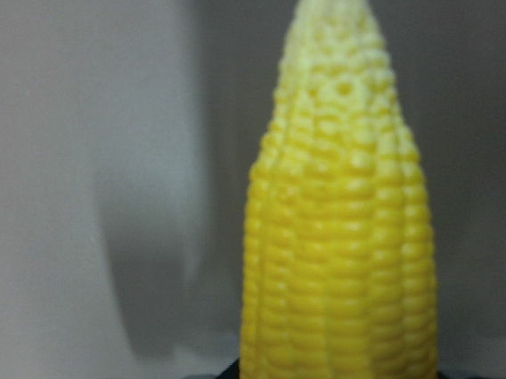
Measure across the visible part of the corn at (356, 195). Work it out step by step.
Physical size: about 4.2 cm
Endpoints: (247, 195), (427, 195)
Apparent size = 427 - 247 = 180 px
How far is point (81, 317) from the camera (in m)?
0.14
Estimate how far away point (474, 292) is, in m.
0.14
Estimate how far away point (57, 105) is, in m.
0.12
